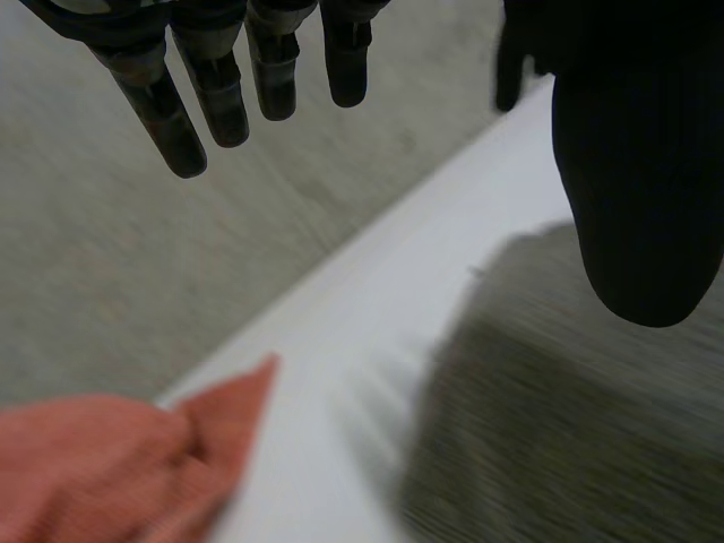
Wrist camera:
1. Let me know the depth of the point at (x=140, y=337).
64.7 cm
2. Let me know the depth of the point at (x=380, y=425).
28.8 cm
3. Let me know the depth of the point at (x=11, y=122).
55.8 cm
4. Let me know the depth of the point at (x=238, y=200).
66.4 cm
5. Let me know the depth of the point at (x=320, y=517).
25.4 cm
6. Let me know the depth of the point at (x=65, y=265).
60.1 cm
